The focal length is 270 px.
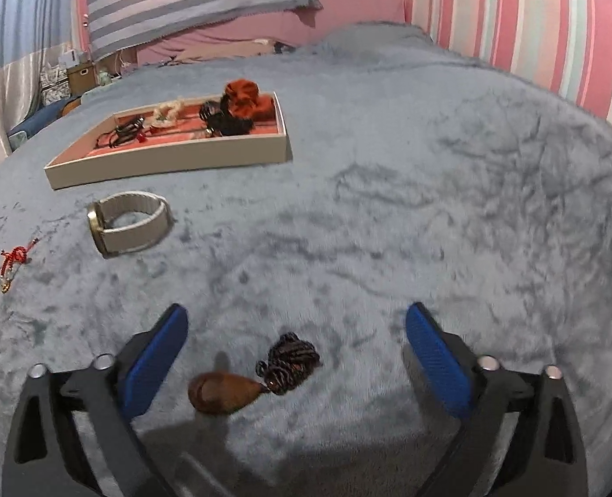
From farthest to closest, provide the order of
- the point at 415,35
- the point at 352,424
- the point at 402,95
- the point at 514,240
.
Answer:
the point at 415,35 > the point at 402,95 > the point at 514,240 > the point at 352,424

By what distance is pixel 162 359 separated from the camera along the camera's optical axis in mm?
78

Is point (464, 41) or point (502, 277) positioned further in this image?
point (464, 41)

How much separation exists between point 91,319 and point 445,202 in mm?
320

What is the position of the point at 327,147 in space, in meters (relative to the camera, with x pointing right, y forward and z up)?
(0.026, 0.311, 0.120)

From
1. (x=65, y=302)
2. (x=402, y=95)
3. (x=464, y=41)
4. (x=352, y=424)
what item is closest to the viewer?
(x=352, y=424)

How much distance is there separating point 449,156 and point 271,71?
2.474ft

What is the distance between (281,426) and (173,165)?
0.270 metres

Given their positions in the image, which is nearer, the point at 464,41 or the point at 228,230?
the point at 228,230

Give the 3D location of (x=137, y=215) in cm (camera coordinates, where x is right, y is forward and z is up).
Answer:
(-15.5, 21.5, 2.8)

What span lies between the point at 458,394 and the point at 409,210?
194 mm

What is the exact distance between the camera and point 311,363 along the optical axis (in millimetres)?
134

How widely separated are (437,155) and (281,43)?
1.758 metres

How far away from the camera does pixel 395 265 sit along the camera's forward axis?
193 millimetres

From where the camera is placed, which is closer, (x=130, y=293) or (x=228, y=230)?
(x=130, y=293)

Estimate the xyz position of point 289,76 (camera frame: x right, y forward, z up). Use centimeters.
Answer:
(-4.6, 71.7, 52.7)

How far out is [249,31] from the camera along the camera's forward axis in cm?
138.2

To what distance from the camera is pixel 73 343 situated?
0.122 metres

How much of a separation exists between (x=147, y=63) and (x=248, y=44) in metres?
0.743

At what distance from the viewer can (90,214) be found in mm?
163

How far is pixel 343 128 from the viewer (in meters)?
0.360

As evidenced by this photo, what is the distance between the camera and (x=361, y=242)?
8.12 inches

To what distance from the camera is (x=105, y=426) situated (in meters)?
0.038
